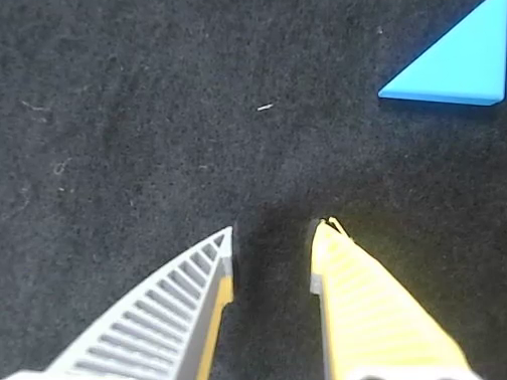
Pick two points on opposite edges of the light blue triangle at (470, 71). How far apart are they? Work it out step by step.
Physical size ≈ 2.4 cm
Opposite edges: (441, 37), (497, 103)
Size in pixels = √((497 - 441)² + (103 - 37)²) = 87 px
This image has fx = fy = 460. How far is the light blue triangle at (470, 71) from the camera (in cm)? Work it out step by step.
Depth = focal length · physical size / size in pixels = 460 · 2.4 / 87 = 12.7 cm
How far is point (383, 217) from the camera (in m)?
0.136
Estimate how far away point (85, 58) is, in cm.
13.2
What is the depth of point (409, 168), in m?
0.136
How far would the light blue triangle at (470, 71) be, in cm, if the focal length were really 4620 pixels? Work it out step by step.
Depth = focal length · physical size / size in pixels = 4620 · 2.4 / 87 = 127.4 cm
